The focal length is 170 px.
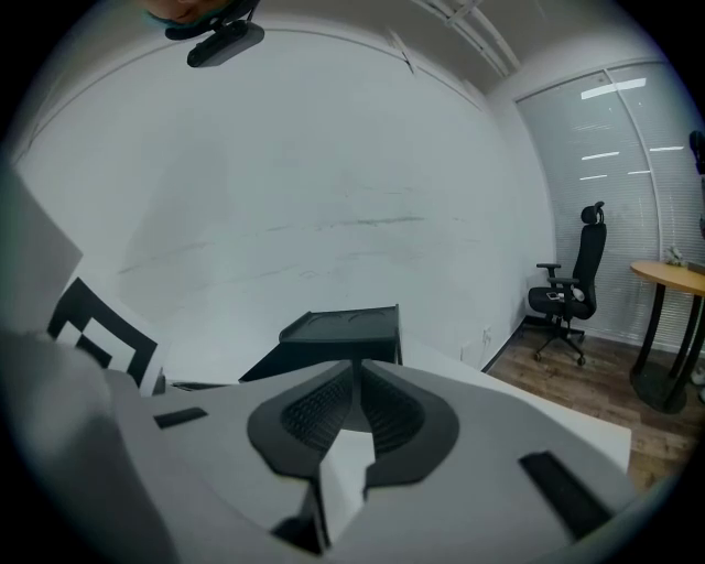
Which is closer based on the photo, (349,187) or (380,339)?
(380,339)

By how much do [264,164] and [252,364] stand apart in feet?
1.72

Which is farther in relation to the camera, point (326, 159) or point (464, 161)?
point (464, 161)

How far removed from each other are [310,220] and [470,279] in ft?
2.62

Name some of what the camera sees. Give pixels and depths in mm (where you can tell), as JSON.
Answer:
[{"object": "box", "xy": [342, 326], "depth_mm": 327}, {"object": "round table", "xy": [672, 281]}, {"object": "office chair", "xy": [567, 292]}]

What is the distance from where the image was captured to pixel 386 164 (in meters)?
0.50

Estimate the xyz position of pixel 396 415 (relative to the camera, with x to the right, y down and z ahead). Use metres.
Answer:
(0.021, 0.067, 0.068)

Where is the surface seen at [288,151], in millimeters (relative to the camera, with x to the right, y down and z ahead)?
(-180, -352, 370)

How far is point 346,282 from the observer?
470 millimetres

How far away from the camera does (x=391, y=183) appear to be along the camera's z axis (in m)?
0.51

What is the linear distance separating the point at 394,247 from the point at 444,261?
27.0 centimetres

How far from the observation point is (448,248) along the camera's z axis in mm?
651

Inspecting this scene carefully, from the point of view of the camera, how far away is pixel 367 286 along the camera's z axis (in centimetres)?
49.9

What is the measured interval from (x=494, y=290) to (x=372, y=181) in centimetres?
101.7

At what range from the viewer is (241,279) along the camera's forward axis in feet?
1.17

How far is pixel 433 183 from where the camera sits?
0.60 meters

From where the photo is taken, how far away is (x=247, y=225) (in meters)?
0.35

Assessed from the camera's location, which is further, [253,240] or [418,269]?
[418,269]
